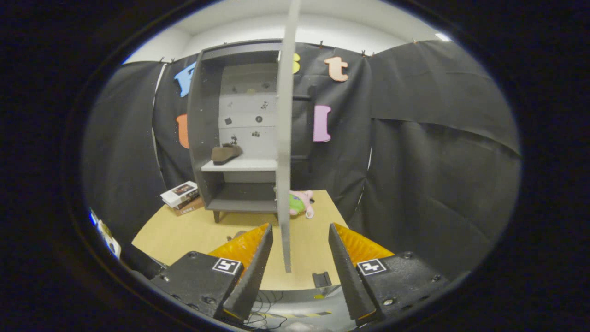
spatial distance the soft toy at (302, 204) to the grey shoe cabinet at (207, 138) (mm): 636
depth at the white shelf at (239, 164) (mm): 620
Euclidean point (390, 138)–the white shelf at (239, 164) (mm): 951
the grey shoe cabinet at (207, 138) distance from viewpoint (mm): 621
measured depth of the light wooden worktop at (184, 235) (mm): 499
